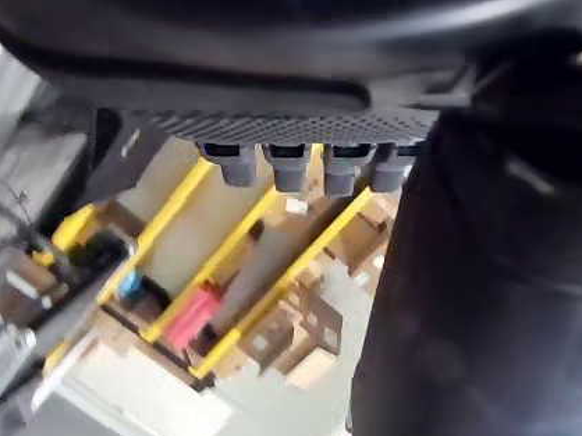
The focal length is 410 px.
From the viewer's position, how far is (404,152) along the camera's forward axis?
11.2cm

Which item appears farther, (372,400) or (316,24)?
(372,400)

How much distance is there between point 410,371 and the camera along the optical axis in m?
0.063

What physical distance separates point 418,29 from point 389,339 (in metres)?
0.045

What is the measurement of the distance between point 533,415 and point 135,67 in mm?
69

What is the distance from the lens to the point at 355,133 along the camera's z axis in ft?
0.258

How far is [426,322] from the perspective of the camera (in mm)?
60

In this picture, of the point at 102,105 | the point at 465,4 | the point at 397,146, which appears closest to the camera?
the point at 465,4

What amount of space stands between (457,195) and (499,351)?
2.1 centimetres

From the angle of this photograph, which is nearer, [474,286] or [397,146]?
[474,286]

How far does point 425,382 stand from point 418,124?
0.040 meters

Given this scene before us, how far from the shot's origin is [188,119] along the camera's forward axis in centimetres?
7.1

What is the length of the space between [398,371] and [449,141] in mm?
36

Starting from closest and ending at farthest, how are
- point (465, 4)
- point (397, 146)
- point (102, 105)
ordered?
point (465, 4) → point (102, 105) → point (397, 146)

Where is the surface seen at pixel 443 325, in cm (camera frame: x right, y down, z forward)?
(2.2, 1.5, 5.8)

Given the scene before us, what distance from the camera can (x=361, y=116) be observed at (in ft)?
0.205

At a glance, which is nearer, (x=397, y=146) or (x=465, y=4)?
(x=465, y=4)

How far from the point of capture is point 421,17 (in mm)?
45

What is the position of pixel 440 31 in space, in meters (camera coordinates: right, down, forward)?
(0.016, -0.020, 0.046)

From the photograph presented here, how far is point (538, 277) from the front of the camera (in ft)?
0.157

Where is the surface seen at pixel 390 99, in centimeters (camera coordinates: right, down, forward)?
(1.3, -1.5, 5.5)

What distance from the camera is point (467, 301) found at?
0.055 metres

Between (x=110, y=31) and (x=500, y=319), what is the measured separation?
0.192ft
